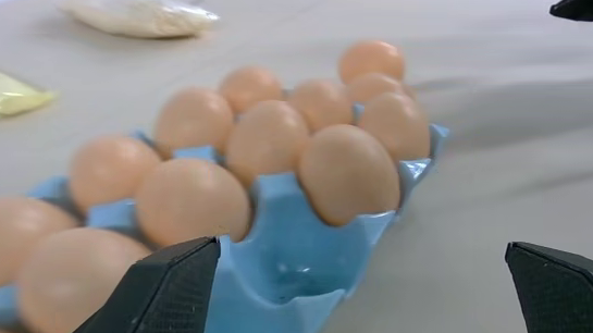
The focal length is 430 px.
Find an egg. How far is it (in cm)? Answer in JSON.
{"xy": [347, 171], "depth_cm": 17.3}
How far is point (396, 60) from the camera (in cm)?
27.9
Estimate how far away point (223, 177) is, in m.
0.165
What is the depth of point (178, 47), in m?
0.424
